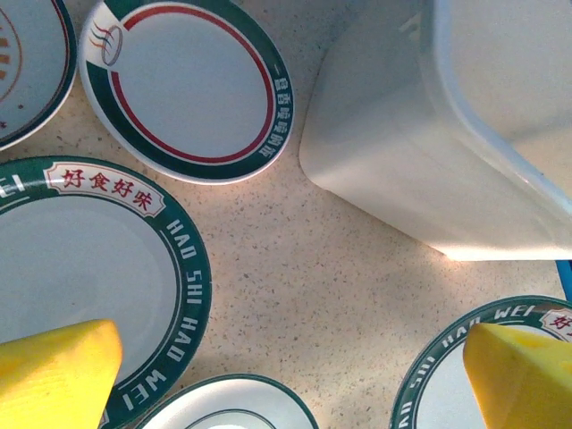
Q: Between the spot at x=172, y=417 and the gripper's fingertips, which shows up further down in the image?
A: the spot at x=172, y=417
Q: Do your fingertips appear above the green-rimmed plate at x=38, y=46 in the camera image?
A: no
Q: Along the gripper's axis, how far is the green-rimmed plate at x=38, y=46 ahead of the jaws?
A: 19.6 centimeters
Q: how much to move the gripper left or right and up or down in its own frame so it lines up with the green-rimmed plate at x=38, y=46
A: left by 17.7 centimeters, up by 6.8 centimeters
